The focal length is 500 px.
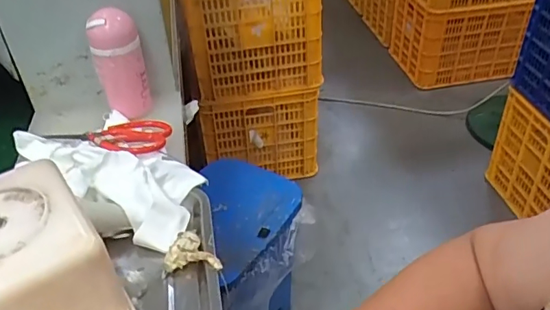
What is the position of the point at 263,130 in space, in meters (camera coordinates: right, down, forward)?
(-0.041, -0.087, 1.798)

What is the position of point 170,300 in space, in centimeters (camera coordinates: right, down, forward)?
(-11.2, 15.6, 53.8)

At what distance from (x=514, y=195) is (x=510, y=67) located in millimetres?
843

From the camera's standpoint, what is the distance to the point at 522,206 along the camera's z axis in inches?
66.23

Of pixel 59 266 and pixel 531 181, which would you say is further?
pixel 531 181

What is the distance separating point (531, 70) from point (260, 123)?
872 millimetres

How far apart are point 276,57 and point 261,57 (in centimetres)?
4.8

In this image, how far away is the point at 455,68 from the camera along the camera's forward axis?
2231 millimetres

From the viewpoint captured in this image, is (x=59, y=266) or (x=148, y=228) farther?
(x=148, y=228)

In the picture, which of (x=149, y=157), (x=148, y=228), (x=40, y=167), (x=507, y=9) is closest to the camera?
(x=40, y=167)

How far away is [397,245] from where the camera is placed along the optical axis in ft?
5.688

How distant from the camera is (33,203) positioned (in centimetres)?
42.6

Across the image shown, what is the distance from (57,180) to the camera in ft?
1.483

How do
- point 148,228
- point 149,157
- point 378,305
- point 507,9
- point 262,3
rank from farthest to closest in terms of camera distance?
point 507,9 > point 262,3 > point 149,157 > point 148,228 > point 378,305

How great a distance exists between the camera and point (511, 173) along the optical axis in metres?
1.723

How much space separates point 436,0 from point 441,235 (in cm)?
91.7

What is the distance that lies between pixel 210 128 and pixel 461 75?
1.228 meters

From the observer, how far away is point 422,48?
7.098 feet

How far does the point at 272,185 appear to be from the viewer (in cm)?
116.6

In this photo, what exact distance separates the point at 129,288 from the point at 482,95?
192.0 centimetres

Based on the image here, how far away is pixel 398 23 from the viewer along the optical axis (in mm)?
2377

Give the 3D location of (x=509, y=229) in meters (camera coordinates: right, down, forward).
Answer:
(0.177, 0.056, 0.379)

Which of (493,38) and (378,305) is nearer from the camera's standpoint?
(378,305)
